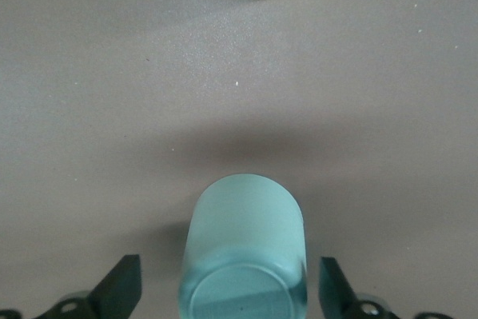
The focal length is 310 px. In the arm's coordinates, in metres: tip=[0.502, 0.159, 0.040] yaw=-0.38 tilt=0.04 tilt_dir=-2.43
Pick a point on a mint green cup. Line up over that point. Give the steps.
Mint green cup: pixel (244, 262)
Where the gripper would land: (233, 264)
Gap right in the picture: about 0.008 m
Gap up in the picture: about 0.020 m
Picture right, in the arm's axes = (cos(yaw), sin(yaw)) = (cos(-0.38), sin(-0.38)) = (0.929, -0.371)
Picture up, in the arm's axes = (-sin(yaw), cos(yaw)) = (0.371, 0.929)
Move = gap right * picture right + gap up * picture up = 0.008 * (0.929, -0.371) + 0.020 * (0.371, 0.929) = (0.015, 0.016) m
New position = tip + move = (0.502, 0.159) + (0.015, 0.016) = (0.517, 0.175) m
Length of the move = sqrt(0.015^2 + 0.016^2) = 0.022 m
Lined up already (within 0.02 m)? 0.022 >= 0.02, so no
